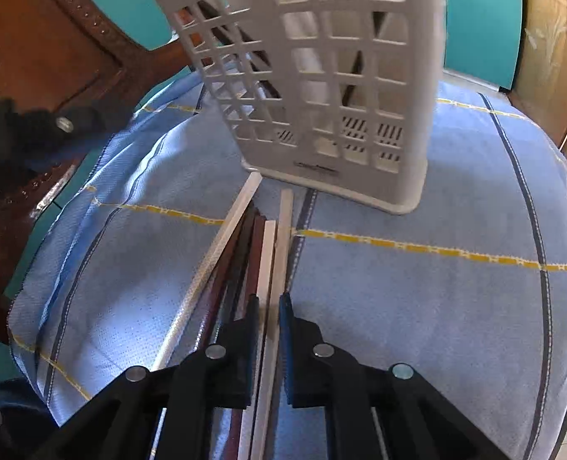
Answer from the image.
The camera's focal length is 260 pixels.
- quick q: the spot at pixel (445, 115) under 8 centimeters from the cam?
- No
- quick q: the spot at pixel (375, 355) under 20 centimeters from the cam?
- Yes
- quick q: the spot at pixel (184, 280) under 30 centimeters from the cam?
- Yes
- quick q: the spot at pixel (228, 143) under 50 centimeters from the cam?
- Yes
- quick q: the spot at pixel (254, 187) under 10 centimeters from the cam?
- No
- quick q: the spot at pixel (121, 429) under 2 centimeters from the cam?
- No
